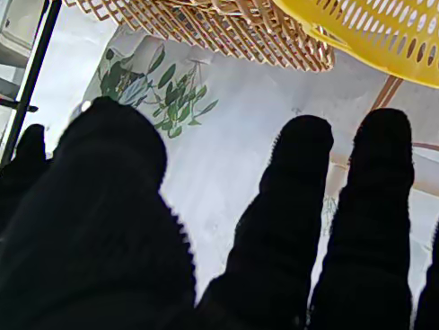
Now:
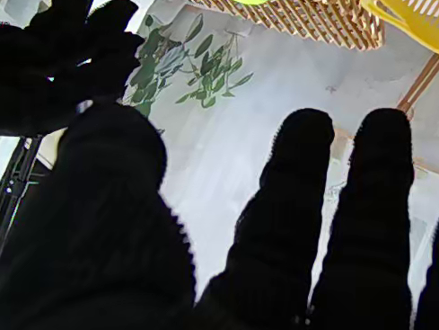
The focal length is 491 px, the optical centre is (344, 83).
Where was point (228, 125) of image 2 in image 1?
[197, 152]
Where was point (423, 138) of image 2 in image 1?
hidden
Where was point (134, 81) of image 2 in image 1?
hidden
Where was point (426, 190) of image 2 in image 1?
hidden
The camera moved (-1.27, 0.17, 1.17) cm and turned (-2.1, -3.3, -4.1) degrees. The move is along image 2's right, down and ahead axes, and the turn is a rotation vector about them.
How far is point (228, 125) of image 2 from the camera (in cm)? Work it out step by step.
In image 1: (197, 152)
Lens distortion: small
Corrected for the turn = (197, 152) rotated by (2.1, 3.3, 4.1) degrees = (224, 123)
Parallax in x = 224 - 228 = -4 px, too small to triangulate
Depth ~ 89.7 cm
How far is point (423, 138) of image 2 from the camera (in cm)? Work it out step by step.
In image 1: hidden, so can't triangulate
Depth ~ 72.9 cm
